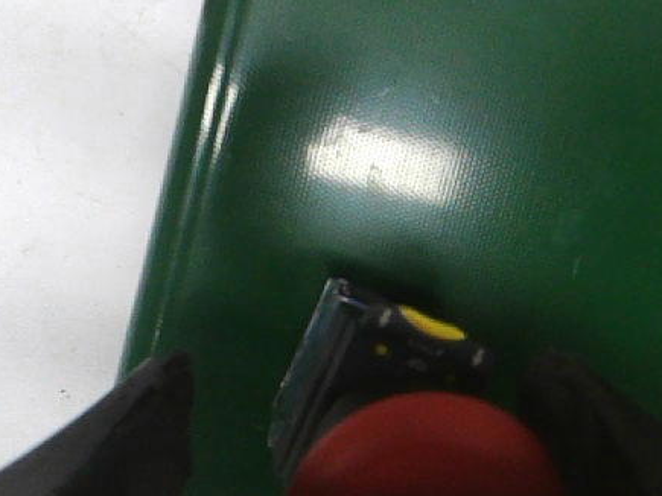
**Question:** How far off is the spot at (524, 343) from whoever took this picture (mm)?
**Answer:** 172 mm.

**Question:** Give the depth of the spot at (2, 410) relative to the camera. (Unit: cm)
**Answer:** About 23.7 cm from the camera.

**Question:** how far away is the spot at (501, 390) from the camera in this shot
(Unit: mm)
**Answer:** The spot at (501, 390) sits about 174 mm away.

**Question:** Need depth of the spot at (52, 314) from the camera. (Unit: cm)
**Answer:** Approximately 23.3 cm.

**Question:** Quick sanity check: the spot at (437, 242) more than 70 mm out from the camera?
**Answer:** yes

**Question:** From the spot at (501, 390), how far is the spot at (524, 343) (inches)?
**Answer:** Approximately 0.5 in.

